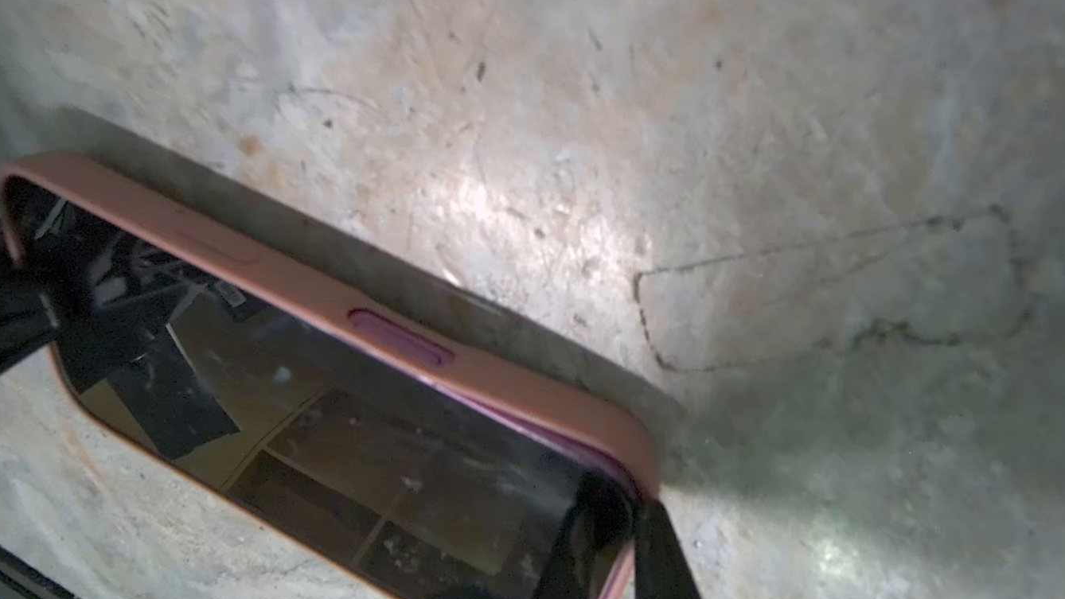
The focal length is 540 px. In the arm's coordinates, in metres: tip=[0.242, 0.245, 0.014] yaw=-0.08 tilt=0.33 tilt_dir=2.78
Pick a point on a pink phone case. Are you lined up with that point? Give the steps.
Pink phone case: pixel (489, 374)
Where the gripper would land: (625, 477)
Gap right in the picture ≈ -0.023 m
Gap up in the picture ≈ 0.022 m
Picture right, in the arm's axes = (cos(yaw), sin(yaw)) = (cos(-0.08), sin(-0.08)) = (0.997, -0.080)
Picture up, in the arm's axes = (-sin(yaw), cos(yaw)) = (0.080, 0.997)
Move = gap right × picture right + gap up × picture up = -0.023 × (0.997, -0.080) + 0.022 × (0.080, 0.997) = (-0.021, 0.024) m
New position = tip + move = (0.242, 0.245) + (-0.021, 0.024) = (0.221, 0.269) m
Length of the move = √((-0.021)² + 0.024²) = 0.032 m
Lined up (within 0.02 m)? 0.032 ≥ 0.02, so no
